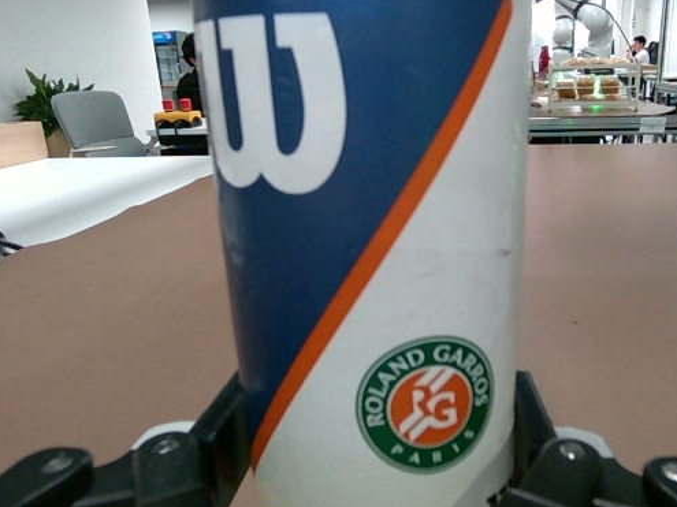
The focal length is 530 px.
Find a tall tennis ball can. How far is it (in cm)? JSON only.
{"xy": [363, 7], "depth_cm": 8.6}
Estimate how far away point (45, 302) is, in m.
0.439
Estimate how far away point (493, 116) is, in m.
0.098
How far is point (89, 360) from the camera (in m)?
0.348
